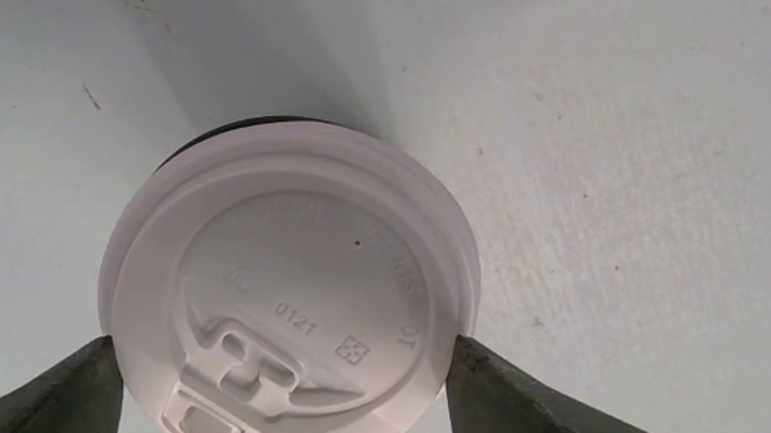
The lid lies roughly 2.1 centimeters from the fingertips.
